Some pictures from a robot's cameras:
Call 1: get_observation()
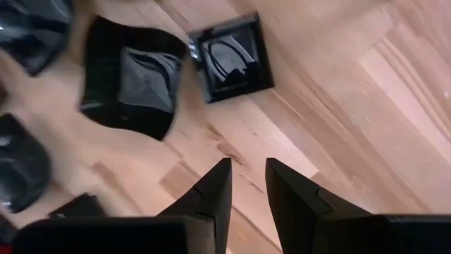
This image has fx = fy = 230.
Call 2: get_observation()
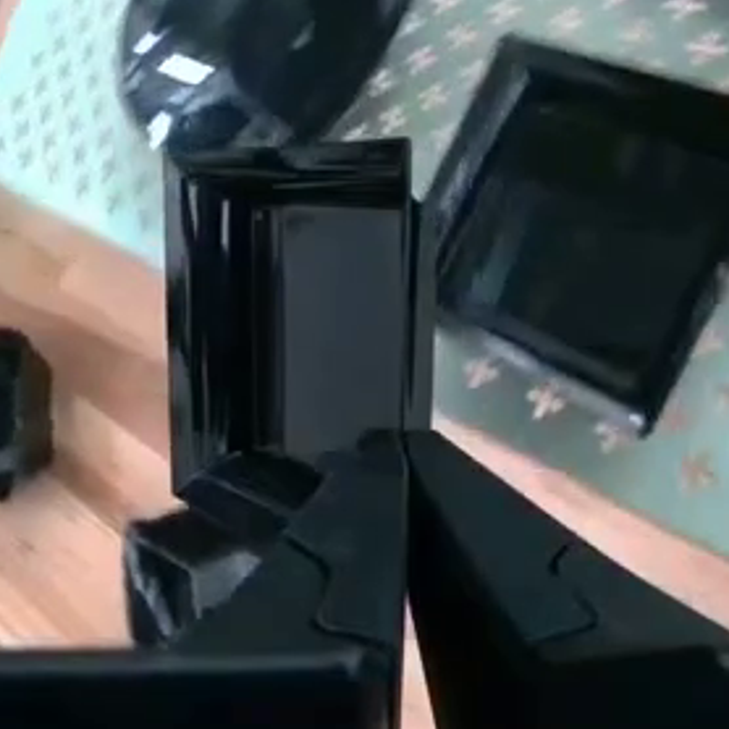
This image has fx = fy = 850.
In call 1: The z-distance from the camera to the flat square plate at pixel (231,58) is 8in.
